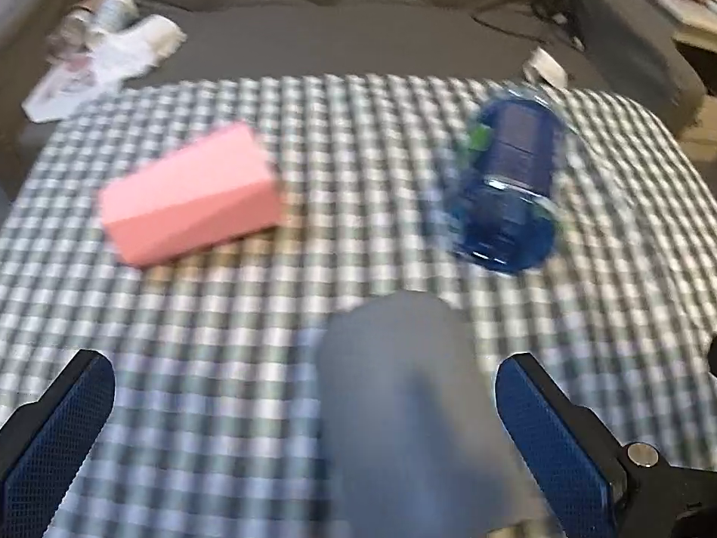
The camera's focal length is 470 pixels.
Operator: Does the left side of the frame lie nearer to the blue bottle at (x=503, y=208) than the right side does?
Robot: no
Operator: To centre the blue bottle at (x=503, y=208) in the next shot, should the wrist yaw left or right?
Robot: right
